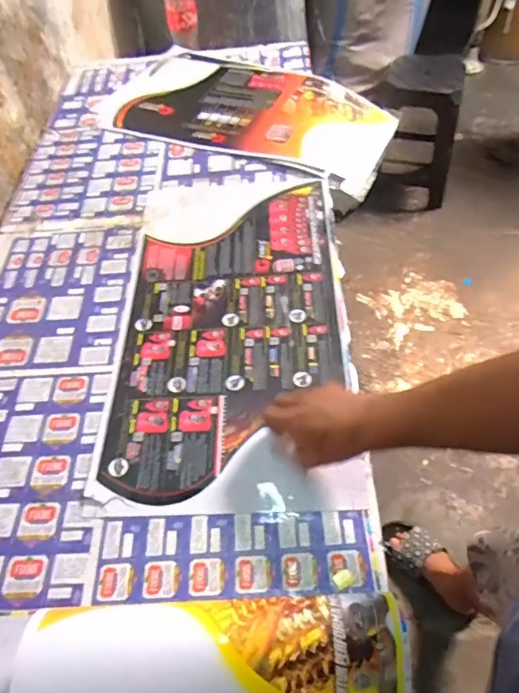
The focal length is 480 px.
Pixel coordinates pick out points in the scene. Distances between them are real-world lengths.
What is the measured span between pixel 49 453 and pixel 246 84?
3.018 feet

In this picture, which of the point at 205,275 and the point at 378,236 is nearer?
the point at 205,275

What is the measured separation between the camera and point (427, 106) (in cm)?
183.6

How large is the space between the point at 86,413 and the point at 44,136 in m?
0.736

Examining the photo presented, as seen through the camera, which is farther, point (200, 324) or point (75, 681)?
point (200, 324)

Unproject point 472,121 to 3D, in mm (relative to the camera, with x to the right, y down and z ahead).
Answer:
(1061, -1121, 2412)

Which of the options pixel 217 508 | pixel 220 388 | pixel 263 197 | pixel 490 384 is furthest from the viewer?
pixel 263 197

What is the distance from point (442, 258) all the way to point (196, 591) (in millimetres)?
1563

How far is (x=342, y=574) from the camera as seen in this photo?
0.499 m

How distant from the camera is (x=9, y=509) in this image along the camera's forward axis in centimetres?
56.7

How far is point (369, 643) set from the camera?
16.14 inches

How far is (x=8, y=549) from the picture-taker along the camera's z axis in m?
0.540

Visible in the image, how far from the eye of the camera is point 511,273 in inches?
68.10

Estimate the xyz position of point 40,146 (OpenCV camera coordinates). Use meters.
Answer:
(-0.466, -0.426, 1.033)

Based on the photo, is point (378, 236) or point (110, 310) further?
point (378, 236)

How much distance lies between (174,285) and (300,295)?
0.199m

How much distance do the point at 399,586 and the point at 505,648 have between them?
0.721m

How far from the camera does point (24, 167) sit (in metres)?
1.005

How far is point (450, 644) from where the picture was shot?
1090 mm

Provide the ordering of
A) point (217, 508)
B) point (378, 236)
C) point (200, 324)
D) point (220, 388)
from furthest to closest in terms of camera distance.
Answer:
point (378, 236), point (200, 324), point (220, 388), point (217, 508)

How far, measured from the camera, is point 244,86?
111.0cm

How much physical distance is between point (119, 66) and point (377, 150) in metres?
0.718

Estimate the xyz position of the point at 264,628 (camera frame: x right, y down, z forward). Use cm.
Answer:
(0.4, 24.1, 41.4)
